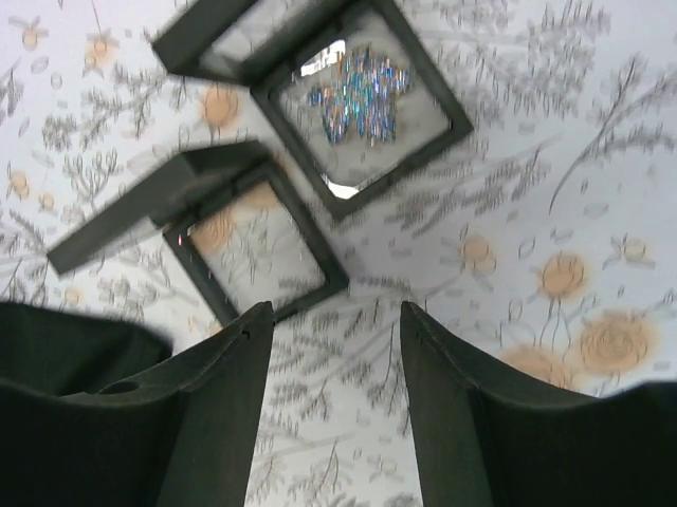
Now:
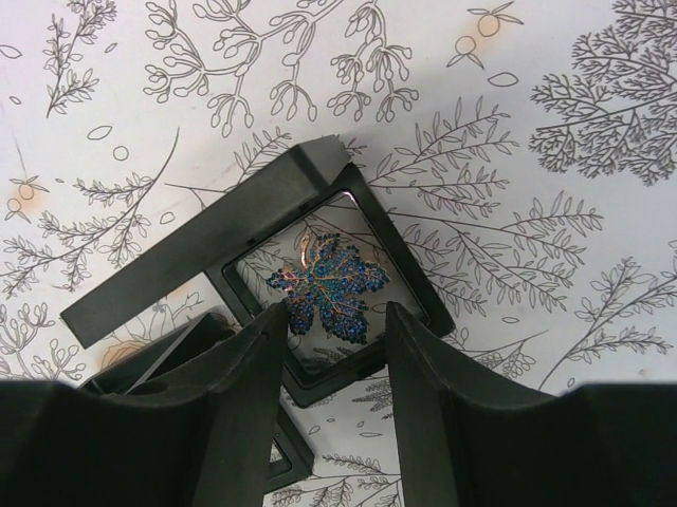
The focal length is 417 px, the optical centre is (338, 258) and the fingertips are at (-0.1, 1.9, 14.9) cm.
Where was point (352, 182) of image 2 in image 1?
[383, 3]
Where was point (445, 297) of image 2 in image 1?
[467, 111]
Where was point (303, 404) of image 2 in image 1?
[340, 216]
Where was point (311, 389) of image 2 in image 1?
[346, 203]
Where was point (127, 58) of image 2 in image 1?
out of view
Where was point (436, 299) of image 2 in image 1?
[458, 108]
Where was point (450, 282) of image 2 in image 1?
[470, 98]
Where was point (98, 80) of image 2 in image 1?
out of view
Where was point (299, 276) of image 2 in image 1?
[336, 89]
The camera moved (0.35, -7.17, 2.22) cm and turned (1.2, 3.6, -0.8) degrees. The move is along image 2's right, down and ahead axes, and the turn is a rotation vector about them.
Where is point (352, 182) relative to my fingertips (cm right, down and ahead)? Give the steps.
Match in image 1: (383, 3)
Lens distortion: small
Without the rotation = (383, 3) rotated by (-1.2, -3.6, 0.8) degrees = (360, 17)
Shift in y = 17 - 182 = -165 px
Pixels from centre = 17 - 258 = -241 px
Depth = (focal length × move down - pixels from centre × move ahead) / shift = (417 × (-7.17) - (-241) × 2.22) / (-165) = (-2989.89 - (-535.02)) / (-165) = -2454.87 / (-165) = 14.9 cm
Right of the camera = (x - centre x) × depth / focal length = (352 - 338) × 14.9 / 417 = 0.5 cm
Down from the camera = (y - centre y) × depth / focal length = (182 - 258) × 14.9 / 417 = -2.7 cm
From the fingertips = (right, down, depth) - fingertips = (0.5, -2.7, 14.9) - (-0.1, 1.9, 14.9) = (0.6, -4.6, 0.0) cm
Between the fingers? no
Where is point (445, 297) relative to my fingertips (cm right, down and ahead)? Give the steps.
Match in image 1: (467, 111)
Lens distortion: small
Without the rotation = (467, 111) rotated by (-1.2, -3.6, 0.8) degrees = (440, 125)
Shift in y = 125 - 297 = -172 px
Pixels from centre = 125 - 258 = -133 px
Depth = (focal length × move down - pixels from centre × move ahead) / shift = (417 × (-7.17) - (-133) × 2.22) / (-172) = (-2989.89 - (-295.26)) / (-172) = -2694.63 / (-172) = 15.7 cm
Right of the camera = (x - centre x) × depth / focal length = (445 - 338) × 15.7 / 417 = 4.0 cm
Down from the camera = (y - centre y) × depth / focal length = (297 - 258) × 15.7 / 417 = 1.5 cm
From the fingertips = (right, down, depth) - fingertips = (4.0, 1.5, 15.7) - (-0.1, 1.9, 14.9) = (4.1, -0.4, 0.8) cm
Between the fingers? maybe
